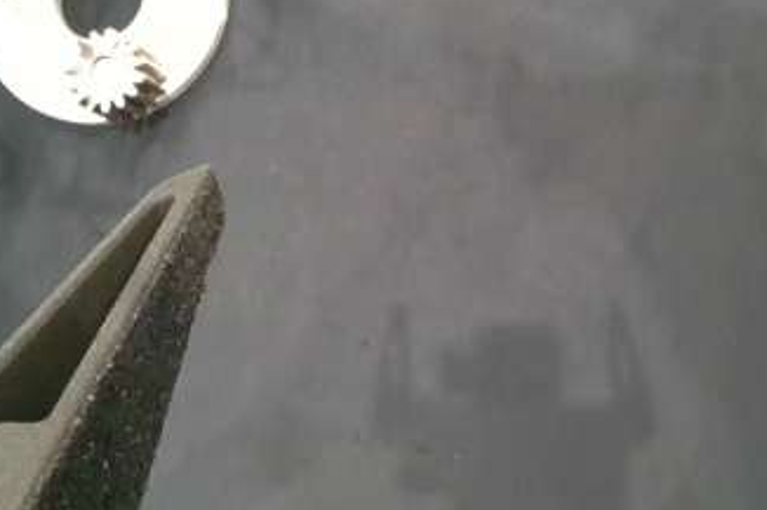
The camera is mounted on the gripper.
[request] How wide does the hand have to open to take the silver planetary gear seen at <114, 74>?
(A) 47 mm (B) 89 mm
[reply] (A)
